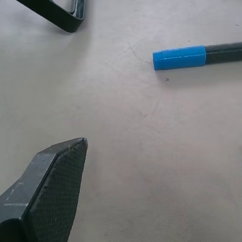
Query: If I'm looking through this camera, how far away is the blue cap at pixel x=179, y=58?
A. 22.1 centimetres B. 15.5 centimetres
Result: B
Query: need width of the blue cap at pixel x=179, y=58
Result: 1.2 centimetres
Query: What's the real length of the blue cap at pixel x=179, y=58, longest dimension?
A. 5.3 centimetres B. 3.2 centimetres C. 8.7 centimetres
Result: B
